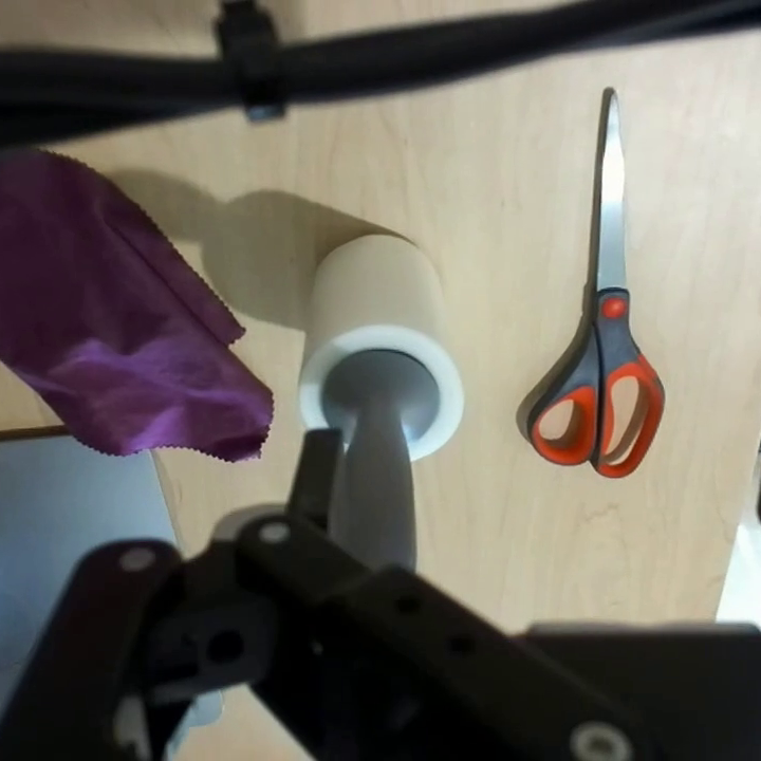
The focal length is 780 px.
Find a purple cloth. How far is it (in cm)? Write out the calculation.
Location: (77, 294)
Edge pixels: (28, 383), (169, 243)
Apparent span = √((169 - 28)² + (383 - 243)²) = 199 px
Actual span ≈ 10.5 cm
Depth = focal length · actual span / apparent span = 780 · 10.5 / 199 = 41.2 cm
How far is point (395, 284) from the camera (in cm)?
32.8
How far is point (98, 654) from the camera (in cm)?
8.9
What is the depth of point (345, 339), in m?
0.292
